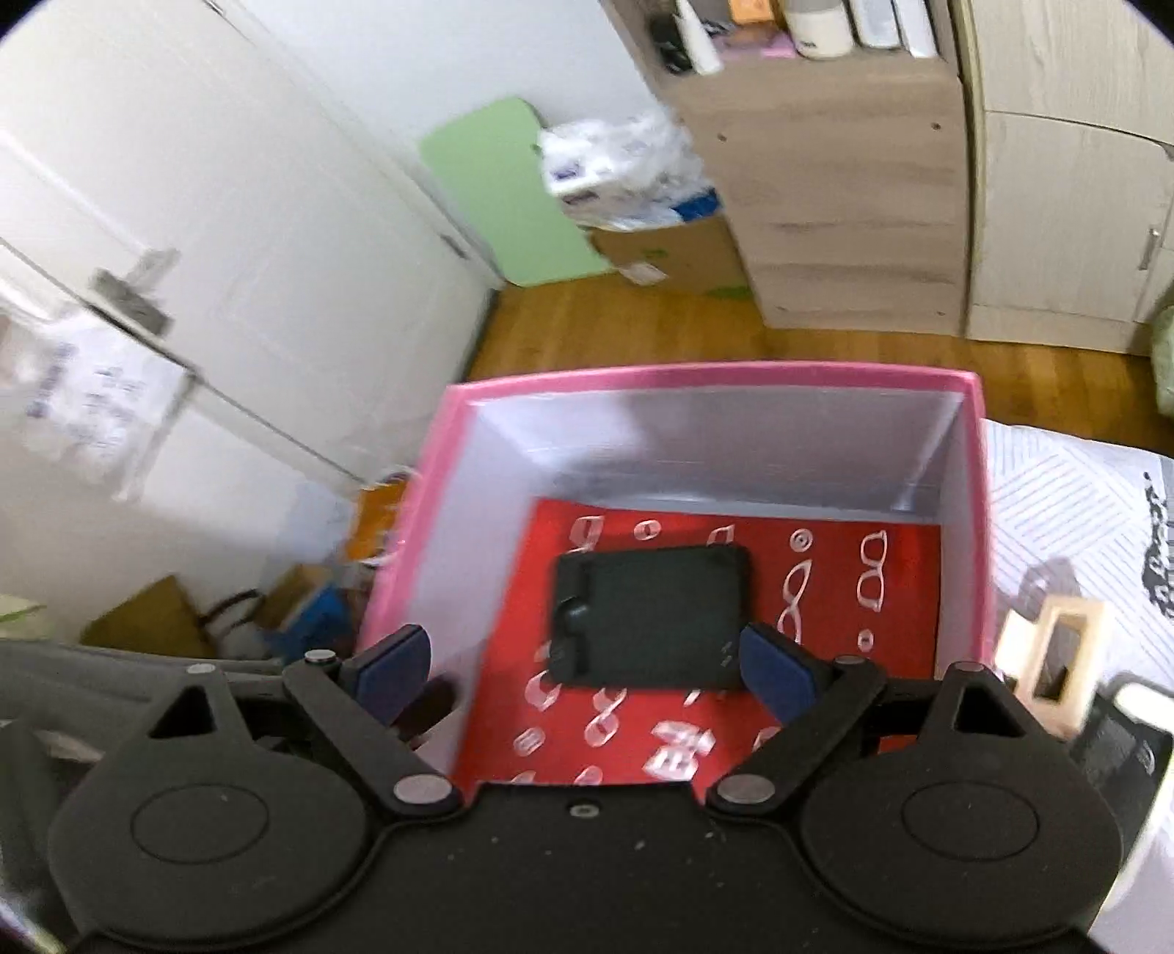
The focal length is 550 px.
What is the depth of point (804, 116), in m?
0.64
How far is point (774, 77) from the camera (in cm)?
60.0
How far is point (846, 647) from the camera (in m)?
0.20
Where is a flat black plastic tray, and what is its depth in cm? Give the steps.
Location: (649, 613)
Edge pixels: (647, 690), (652, 549)
Size in the image = sqrt((652 - 647)^2 + (690 - 549)^2) = 141 px
True size ≈ 6.2 cm
Distance from the camera = focal length * true size / size in the image = 550 * 6.2 / 141 = 24.2 cm
